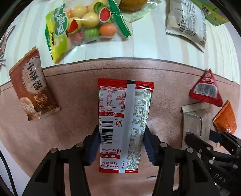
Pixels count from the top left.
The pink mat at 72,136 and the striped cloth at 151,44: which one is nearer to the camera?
The striped cloth.
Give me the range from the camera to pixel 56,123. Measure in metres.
Around 0.129 metres.
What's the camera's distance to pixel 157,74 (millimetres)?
Around 122 millimetres.
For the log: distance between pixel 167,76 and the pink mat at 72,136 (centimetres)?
Around 17.9 centimetres.
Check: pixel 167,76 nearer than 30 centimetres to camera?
Yes.
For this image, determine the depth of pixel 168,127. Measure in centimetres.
Around 13.8 centimetres.
